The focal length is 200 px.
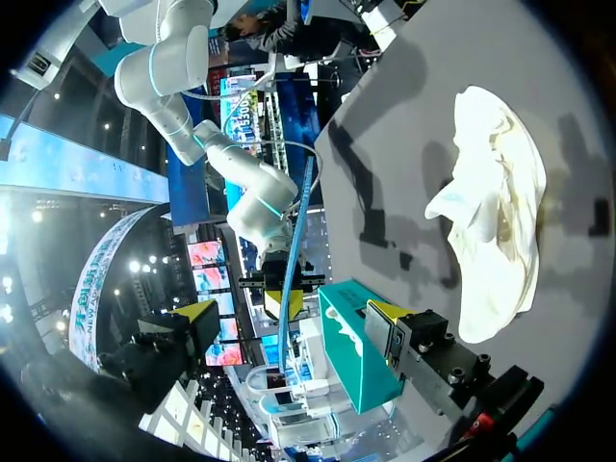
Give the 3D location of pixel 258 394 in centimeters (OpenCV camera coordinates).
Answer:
(-126.9, 482.8, 447.1)

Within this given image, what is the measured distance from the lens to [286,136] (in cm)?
225.0

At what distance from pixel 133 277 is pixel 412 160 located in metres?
6.058

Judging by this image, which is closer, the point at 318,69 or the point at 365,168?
the point at 365,168

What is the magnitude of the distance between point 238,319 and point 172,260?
3018 mm

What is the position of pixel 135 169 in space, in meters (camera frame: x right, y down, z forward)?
(-4.272, -1.555, 3.767)

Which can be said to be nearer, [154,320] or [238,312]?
[154,320]

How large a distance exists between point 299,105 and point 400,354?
267.2 cm

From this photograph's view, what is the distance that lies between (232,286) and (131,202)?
4.188m

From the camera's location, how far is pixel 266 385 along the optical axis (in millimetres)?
4831

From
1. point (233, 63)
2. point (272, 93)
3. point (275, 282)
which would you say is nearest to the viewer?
point (275, 282)

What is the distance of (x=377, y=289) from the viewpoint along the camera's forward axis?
1.794ft

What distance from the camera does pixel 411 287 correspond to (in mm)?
394

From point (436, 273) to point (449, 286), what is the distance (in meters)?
0.038

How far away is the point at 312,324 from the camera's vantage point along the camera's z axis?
5371mm

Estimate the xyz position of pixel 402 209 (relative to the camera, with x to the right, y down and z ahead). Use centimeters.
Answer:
(21.6, -4.5, 39.7)

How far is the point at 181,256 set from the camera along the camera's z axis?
604.8 centimetres

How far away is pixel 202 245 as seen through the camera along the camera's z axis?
6.231m

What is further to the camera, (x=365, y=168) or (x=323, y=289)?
(x=323, y=289)

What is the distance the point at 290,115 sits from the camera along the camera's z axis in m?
2.205

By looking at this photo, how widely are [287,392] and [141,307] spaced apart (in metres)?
4.759

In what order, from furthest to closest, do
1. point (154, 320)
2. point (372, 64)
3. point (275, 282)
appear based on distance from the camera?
point (372, 64)
point (275, 282)
point (154, 320)

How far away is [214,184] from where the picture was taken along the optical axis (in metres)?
2.723
